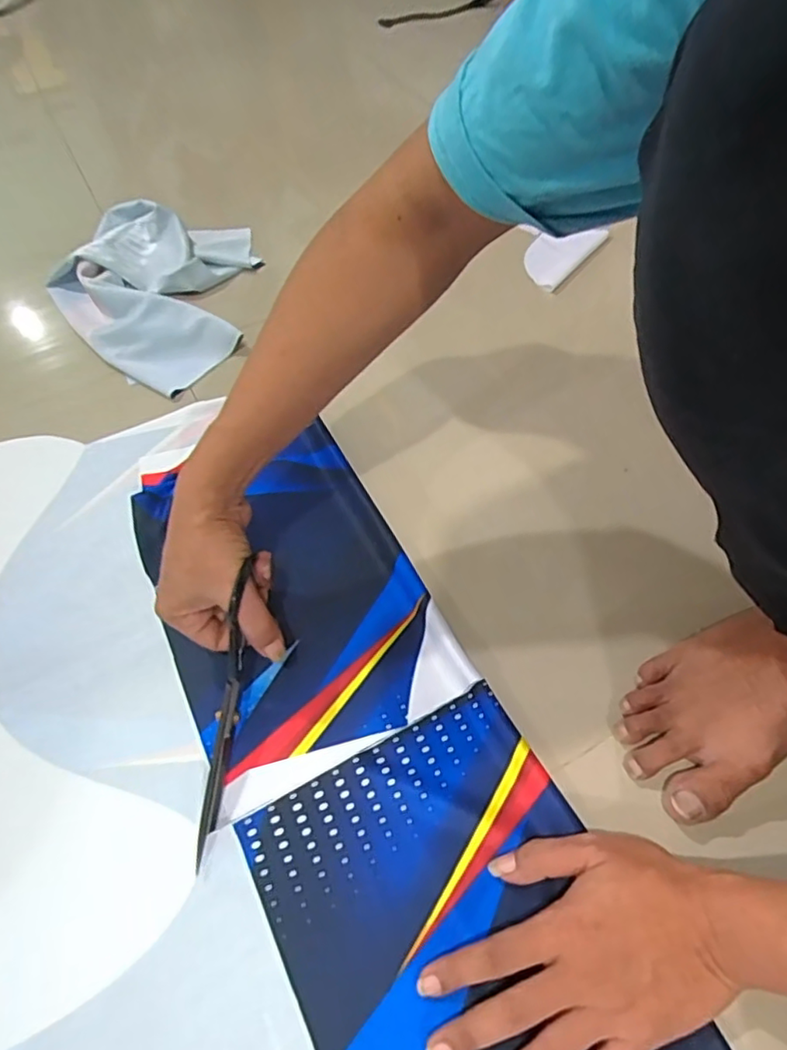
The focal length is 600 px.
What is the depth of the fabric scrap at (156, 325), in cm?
75.4
